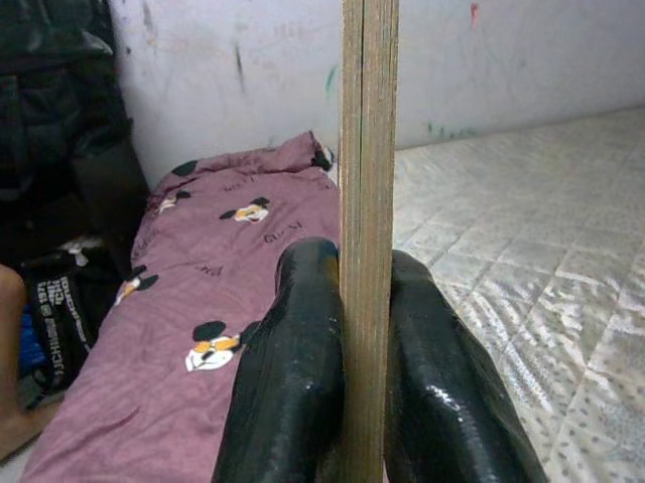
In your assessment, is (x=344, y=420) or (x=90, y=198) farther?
(x=90, y=198)

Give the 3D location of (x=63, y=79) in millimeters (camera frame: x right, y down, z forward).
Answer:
(-571, -354, 893)

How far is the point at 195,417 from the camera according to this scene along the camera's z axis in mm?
518

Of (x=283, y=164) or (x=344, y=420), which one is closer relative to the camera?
(x=344, y=420)

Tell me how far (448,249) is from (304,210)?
35.8cm

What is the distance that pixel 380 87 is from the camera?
0.071m

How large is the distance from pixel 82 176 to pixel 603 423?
1095 mm

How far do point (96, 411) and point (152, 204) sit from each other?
0.780m

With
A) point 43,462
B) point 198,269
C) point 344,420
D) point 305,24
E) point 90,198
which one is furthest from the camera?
point 305,24

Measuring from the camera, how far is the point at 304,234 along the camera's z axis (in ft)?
2.910

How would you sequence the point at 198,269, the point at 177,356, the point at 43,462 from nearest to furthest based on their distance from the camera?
the point at 43,462, the point at 177,356, the point at 198,269

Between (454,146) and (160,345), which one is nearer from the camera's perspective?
(160,345)

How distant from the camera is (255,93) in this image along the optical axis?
1.270 meters

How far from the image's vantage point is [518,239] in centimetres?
79.0

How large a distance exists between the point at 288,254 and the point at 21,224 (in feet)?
3.821

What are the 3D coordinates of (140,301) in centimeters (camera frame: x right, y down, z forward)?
(-35.3, 11.5, 78.4)

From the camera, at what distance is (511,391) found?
502 mm

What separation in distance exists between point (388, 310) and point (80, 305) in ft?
4.090

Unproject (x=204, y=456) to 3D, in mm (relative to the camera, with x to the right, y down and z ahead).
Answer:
(-139, 248, 470)

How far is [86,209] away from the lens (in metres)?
1.017

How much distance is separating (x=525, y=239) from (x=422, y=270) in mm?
794

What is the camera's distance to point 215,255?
2.889 ft

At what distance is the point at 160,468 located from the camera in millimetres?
466
